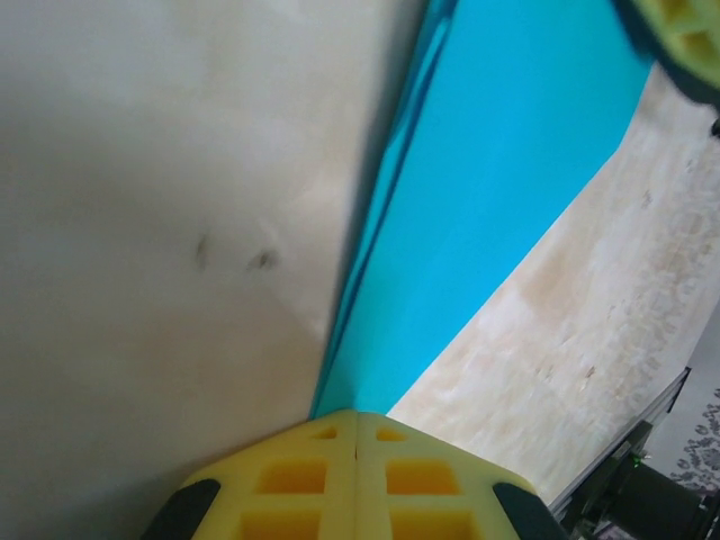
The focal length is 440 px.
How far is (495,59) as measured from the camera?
8.1cm

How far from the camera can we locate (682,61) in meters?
0.099

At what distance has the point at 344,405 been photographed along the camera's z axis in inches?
3.57

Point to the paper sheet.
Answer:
(484, 203)

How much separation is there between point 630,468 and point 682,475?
0.348 m

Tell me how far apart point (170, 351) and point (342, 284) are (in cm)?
3.0

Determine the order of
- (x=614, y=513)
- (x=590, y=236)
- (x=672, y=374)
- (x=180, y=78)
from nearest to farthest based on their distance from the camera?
(x=180, y=78), (x=590, y=236), (x=614, y=513), (x=672, y=374)

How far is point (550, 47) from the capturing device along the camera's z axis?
0.091 meters

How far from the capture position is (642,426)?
454mm

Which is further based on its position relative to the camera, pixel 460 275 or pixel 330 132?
pixel 460 275

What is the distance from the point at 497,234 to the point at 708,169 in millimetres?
211

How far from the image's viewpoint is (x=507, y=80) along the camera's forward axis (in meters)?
0.086

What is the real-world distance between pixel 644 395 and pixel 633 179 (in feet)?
1.033

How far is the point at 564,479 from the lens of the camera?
0.940 feet

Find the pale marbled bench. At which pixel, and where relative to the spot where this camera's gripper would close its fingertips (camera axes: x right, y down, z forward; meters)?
[146,225], offset (-0.025, -0.040, -0.042)

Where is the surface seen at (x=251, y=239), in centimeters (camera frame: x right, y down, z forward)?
(-1.4, -0.5, 6.2)

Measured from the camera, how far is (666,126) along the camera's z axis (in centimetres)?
16.5

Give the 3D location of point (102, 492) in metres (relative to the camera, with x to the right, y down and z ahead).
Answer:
(-0.035, 0.030, 0.061)

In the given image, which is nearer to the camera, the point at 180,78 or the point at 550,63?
the point at 180,78
